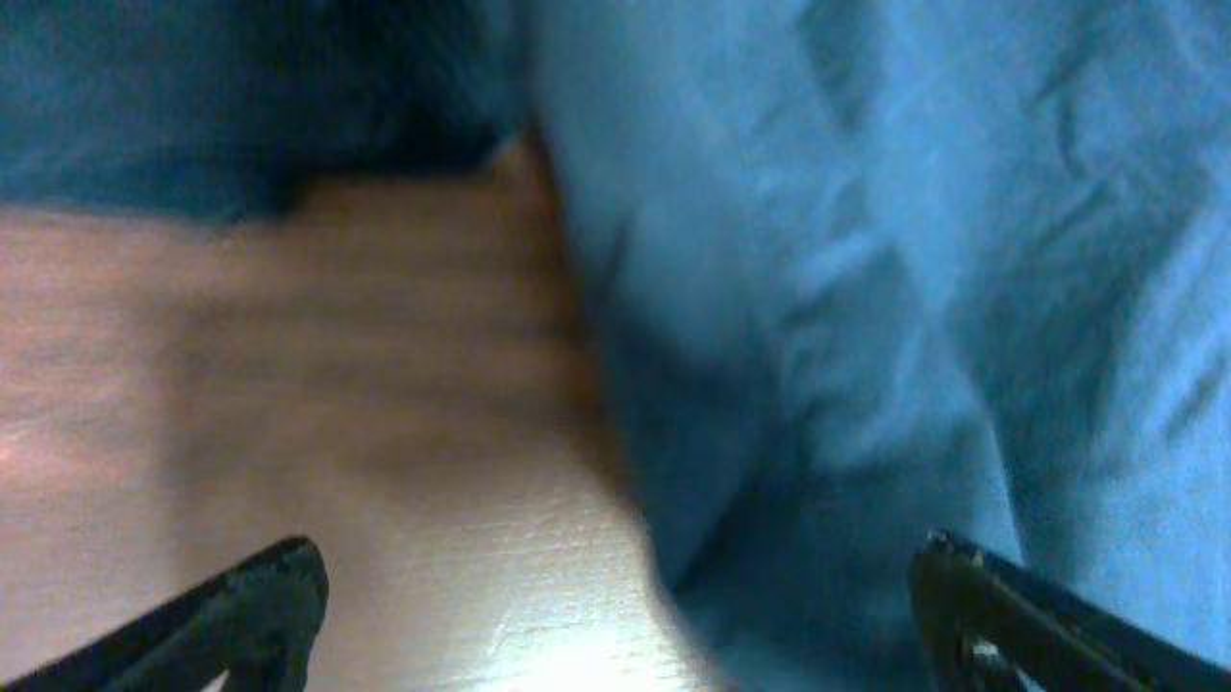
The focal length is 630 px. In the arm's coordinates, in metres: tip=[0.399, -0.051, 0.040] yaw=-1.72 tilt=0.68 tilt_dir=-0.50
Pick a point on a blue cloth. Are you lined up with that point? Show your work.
Blue cloth: pixel (895, 185)
Going straight down, the gripper lands at: (555, 530)
Error right in the image ≈ 0.095 m
Error up in the image ≈ 0.094 m
Image right, in the arm's axes = (cos(yaw), sin(yaw)) = (cos(-1.72), sin(-1.72)) = (-0.149, -0.989)
Image up, in the arm's axes = (-sin(yaw), cos(yaw)) = (0.989, -0.149)
Move = error right × image right + error up × image up = 0.095 × (-0.149, -0.989) + 0.094 × (0.989, -0.149) = (0.079, -0.108) m
New position = tip + move = (0.399, -0.051) + (0.079, -0.108) = (0.478, -0.159) m
Distance to move = √(0.079² + (-0.108)²) = 0.134 m
Lined up (within 0.02 m)? 0.134 ≥ 0.02, so no
